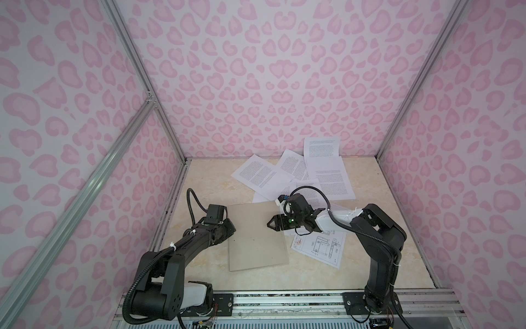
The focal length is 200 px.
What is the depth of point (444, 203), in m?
0.819
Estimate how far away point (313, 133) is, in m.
1.138
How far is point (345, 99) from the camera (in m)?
0.988
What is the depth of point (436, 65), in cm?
83.1
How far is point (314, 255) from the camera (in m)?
0.866
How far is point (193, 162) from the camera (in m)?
1.231
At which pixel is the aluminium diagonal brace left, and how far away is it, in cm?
(60, 219), 54.5 cm
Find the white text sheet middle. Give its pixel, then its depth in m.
(289, 157), 1.234 m
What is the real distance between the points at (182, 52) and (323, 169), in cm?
88.0
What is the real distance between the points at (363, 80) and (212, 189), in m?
0.903
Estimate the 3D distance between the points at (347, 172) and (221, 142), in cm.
73.2
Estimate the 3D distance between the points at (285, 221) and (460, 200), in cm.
65.2
